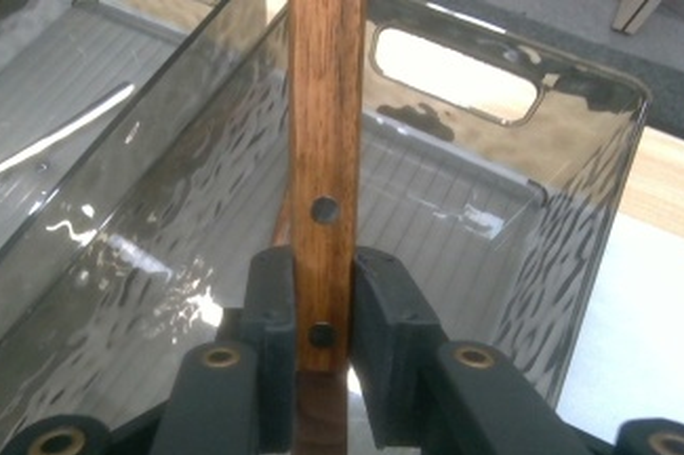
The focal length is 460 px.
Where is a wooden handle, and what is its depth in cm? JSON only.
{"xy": [327, 22], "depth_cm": 7.5}
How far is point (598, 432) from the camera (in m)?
0.20
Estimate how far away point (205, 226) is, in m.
0.23
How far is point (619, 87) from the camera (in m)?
0.19
